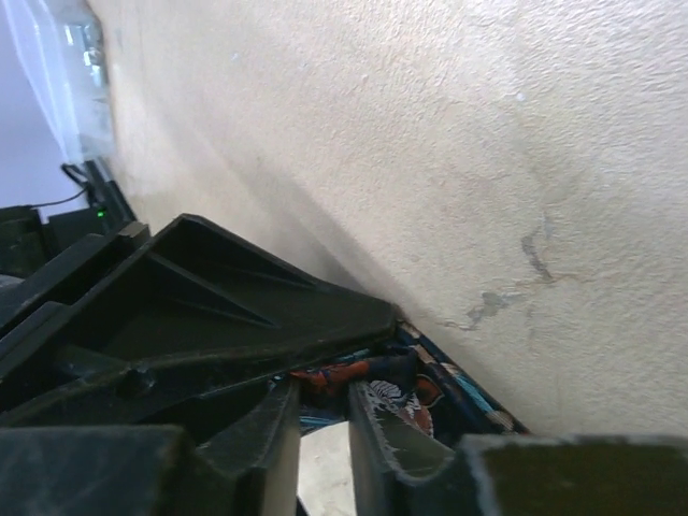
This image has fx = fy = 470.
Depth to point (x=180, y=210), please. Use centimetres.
33.5 centimetres.

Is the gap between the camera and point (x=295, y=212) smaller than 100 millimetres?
No.

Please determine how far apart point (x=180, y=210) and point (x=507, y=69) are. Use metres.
0.280 metres.

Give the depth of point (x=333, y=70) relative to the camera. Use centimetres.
15.0 centimetres.

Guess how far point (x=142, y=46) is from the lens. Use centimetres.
30.1 centimetres.

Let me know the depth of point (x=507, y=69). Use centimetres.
10.2 centimetres.

